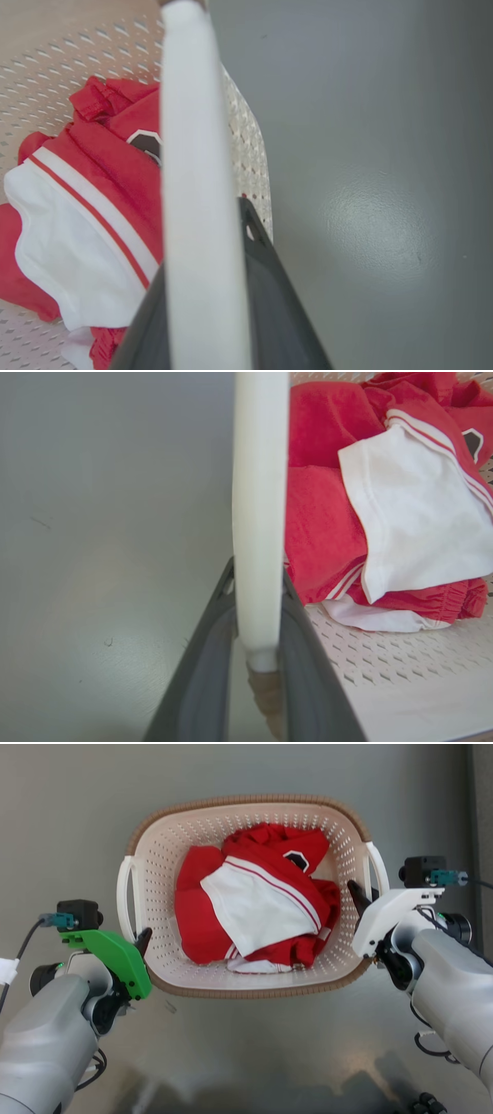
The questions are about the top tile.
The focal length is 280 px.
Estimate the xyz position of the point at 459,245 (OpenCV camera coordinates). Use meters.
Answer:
(0.171, 0.049, 0.238)

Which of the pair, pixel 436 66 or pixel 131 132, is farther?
pixel 436 66

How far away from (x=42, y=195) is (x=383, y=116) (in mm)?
281

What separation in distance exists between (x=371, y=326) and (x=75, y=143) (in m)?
0.278

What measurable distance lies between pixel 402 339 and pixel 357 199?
0.400ft

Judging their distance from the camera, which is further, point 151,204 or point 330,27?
point 330,27

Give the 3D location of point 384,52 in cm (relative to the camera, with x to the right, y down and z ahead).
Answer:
(12.7, -12.3, 26.7)

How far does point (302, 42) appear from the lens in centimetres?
28.0

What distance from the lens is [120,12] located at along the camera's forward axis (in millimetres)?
133

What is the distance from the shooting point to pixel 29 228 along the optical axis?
6.19 inches

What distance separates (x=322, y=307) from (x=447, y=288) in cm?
10.0

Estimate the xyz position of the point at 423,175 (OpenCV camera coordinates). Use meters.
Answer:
(0.149, -0.008, 0.250)

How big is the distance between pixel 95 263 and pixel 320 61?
26.5cm

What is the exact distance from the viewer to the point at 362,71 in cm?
27.0

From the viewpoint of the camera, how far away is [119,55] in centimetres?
15.9

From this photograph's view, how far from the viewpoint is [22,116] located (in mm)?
196

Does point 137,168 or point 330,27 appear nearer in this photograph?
point 137,168

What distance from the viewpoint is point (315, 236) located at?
0.257 m

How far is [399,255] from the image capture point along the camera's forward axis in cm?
24.9

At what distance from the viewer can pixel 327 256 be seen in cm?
25.7

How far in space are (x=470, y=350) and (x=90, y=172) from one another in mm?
312
